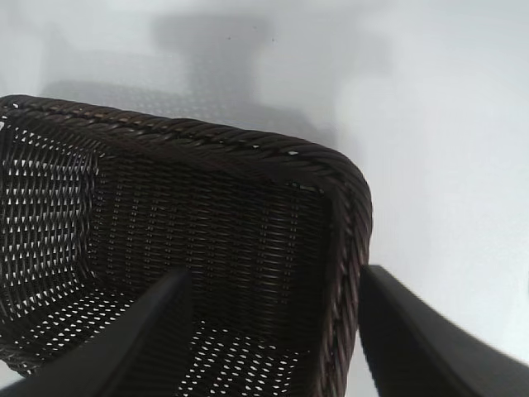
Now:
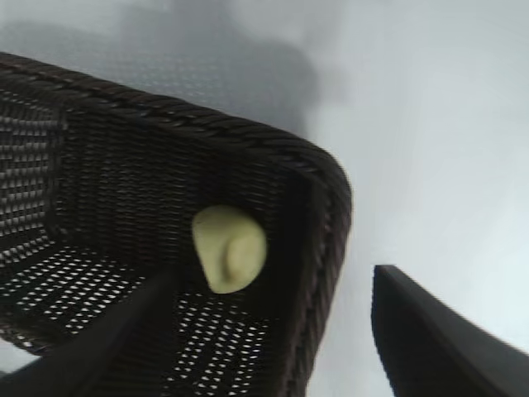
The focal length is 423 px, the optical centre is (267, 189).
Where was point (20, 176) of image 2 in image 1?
[54, 219]
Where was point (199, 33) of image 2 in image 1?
[218, 75]
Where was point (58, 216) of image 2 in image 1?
[88, 259]
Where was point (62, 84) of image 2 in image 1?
[93, 119]
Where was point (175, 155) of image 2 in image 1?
[199, 189]
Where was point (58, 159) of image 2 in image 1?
[90, 202]
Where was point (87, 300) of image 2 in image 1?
hidden
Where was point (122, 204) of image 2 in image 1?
[150, 241]
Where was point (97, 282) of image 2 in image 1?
hidden
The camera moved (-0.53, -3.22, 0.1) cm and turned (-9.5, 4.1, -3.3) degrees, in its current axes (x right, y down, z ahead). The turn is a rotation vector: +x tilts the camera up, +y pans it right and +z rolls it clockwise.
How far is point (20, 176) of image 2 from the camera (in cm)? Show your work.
Same point in image 1: (54, 219)
Lens distortion: small
Without the rotation = (54, 219) rotated by (9.5, -4.1, 3.3) degrees = (14, 135)
Disparity in y = 135 - 176 = -41 px
Pixels from centre = 135 - 189 = -54 px
Depth = (focal length * move down - pixels from centre * move ahead) / disparity = (423 * (-3.22) - (-54) * 0.1) / (-41) = (-1362.06 - (-5.4)) / (-41) = -1356.66 / (-41) = 33.1 cm
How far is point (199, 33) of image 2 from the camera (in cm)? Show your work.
Same point in image 1: (218, 75)
Lens distortion: small
Without the rotation = (218, 75) rotated by (9.5, -4.1, 3.3) degrees = (192, -10)
Disparity in y = -10 - 33 = -43 px
Pixels from centre = -10 - 189 = -199 px
Depth = (focal length * move down - pixels from centre * move ahead) / disparity = (423 * (-3.22) - (-199) * 0.1) / (-43) = (-1362.06 - (-19.9)) / (-43) = -1342.16 / (-43) = 31.2 cm
